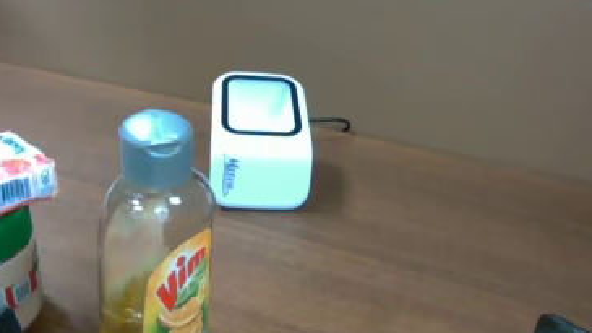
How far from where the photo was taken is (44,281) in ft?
1.181

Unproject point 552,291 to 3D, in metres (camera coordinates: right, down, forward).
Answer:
(0.198, 0.096, 0.417)

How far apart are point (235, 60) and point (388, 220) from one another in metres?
0.290

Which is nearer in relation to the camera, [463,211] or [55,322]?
[55,322]

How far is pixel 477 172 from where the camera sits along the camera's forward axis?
1.914ft

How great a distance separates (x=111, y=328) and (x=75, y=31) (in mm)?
547

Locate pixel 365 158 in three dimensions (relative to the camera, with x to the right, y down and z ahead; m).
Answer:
(0.076, -0.009, 0.586)

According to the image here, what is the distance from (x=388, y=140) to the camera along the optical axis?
638 mm

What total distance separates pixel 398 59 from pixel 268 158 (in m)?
0.227

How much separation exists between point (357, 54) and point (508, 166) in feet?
0.703

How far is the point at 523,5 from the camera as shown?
21.03 inches

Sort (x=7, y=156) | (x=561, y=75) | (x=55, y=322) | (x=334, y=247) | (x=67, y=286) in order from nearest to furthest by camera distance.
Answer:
(x=7, y=156)
(x=55, y=322)
(x=67, y=286)
(x=334, y=247)
(x=561, y=75)

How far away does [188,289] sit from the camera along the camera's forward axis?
0.248 m

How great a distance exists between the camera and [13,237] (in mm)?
290

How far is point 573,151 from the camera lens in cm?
58.7

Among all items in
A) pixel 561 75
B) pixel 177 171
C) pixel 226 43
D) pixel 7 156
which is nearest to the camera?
pixel 177 171

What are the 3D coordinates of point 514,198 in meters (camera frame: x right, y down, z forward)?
(0.222, 0.032, 0.543)

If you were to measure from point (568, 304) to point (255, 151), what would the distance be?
0.886 feet

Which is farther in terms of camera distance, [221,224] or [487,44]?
[487,44]

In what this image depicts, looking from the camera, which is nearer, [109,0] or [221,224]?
[221,224]

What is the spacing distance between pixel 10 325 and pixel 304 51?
1.816 ft

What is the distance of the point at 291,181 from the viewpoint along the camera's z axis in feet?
1.520

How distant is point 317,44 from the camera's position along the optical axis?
2.000ft
